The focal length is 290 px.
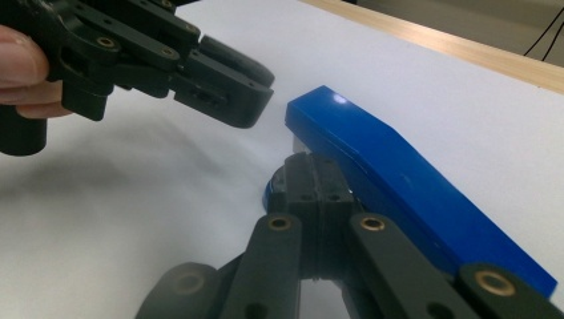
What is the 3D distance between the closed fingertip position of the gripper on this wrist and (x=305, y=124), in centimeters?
2.2

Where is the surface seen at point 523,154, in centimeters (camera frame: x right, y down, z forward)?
(14.8, -0.3, 17.5)

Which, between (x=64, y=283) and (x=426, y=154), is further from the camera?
(x=426, y=154)

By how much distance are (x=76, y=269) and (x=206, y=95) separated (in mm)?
104

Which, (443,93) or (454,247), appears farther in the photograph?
(443,93)

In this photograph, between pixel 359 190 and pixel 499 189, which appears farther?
pixel 499 189

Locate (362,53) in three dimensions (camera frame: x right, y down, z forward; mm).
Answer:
(77, -101, 276)

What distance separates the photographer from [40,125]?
0.16 m

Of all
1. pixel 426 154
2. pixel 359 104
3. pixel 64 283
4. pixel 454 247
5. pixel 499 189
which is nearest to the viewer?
pixel 454 247

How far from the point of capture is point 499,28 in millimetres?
1085

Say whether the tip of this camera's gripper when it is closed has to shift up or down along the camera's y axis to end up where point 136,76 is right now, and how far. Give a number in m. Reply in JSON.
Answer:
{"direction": "up", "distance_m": 0.039}

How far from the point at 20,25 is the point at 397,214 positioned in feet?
0.50

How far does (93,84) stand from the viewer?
0.11 meters

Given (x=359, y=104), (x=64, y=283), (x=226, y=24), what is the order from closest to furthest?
(x=64, y=283), (x=359, y=104), (x=226, y=24)

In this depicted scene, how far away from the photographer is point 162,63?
0.12 m

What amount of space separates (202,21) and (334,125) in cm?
31.0

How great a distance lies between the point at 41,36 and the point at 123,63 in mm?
30

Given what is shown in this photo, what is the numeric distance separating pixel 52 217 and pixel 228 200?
0.10 m

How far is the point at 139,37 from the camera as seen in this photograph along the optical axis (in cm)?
11.4

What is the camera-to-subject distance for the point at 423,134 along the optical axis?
19.1 cm

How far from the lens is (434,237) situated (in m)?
0.09

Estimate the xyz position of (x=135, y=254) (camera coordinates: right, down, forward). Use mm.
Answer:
(-71, 47, 140)

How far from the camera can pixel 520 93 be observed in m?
0.22

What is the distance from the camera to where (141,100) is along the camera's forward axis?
0.775ft

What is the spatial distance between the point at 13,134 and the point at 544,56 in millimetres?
1423

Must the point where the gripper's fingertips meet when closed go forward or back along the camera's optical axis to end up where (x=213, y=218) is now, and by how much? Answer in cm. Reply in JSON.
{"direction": "forward", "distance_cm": 4.1}

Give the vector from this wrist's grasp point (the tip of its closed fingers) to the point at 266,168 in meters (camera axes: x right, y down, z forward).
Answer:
(-0.018, -0.001, 0.064)
